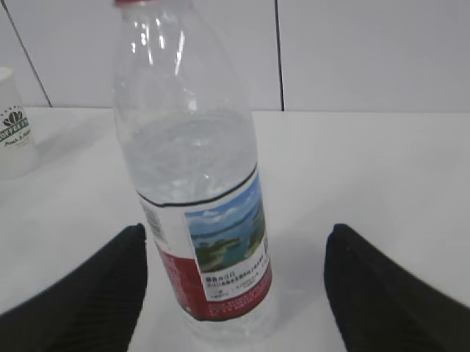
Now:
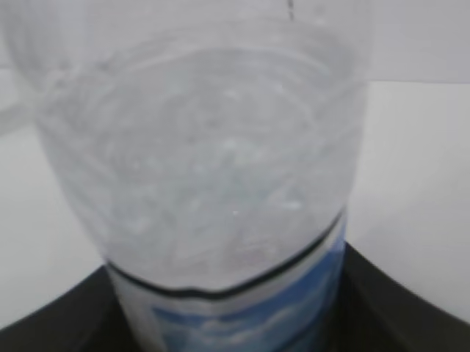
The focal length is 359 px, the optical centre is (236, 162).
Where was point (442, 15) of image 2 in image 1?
[395, 56]
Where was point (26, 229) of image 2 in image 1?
[84, 228]
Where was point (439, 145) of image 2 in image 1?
[395, 155]
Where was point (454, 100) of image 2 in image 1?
[408, 121]
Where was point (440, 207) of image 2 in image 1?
[393, 199]
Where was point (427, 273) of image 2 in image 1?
[381, 243]
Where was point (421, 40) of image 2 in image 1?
[380, 75]
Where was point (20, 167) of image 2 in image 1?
[69, 183]
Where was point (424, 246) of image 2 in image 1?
[380, 226]
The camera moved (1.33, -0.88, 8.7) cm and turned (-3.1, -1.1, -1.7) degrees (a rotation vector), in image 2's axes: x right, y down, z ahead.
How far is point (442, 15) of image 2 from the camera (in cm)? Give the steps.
Match in image 1: (395, 56)
Lens distortion: small
Corrected for the turn = (395, 56) rotated by (3.1, 1.1, 1.7) degrees = (410, 38)
Disparity in x = 410 - 442 = -32 px
Pixels from centre = 410 - 236 = 174 px
Depth = (focal length * move right - pixels from centre * move ahead) / disparity = (359 * 1.33 - 174 * 8.7) / (-32) = (477.47 - 1513.8) / (-32) = -1036.33 / (-32) = 32.4 cm
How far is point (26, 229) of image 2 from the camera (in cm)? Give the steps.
Match in image 1: (84, 228)
Lens distortion: small
Corrected for the turn = (84, 228) rotated by (3.1, 1.1, 1.7) degrees = (92, 203)
Disparity in x = 92 - 26 = 66 px
Pixels from centre = 92 - 236 = -144 px
Depth = (focal length * move right - pixels from centre * move ahead) / disparity = (359 * 1.33 - (-144) * 8.7) / 66 = (477.47 - (-1252.8)) / 66 = 1730.27 / 66 = 26.2 cm
